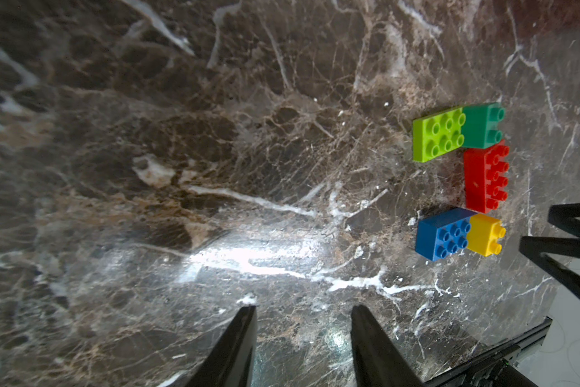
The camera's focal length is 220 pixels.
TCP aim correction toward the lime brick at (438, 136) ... Right by 0.110 metres, up by 0.048 metres
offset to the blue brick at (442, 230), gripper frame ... Right by 0.126 metres, down by 0.028 metres, forward by 0.098 metres
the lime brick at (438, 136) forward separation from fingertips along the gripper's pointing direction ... 0.114 metres
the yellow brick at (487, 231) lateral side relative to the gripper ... Right
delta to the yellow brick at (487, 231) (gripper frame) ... Right by 0.172 metres, down by 0.032 metres, forward by 0.102 metres
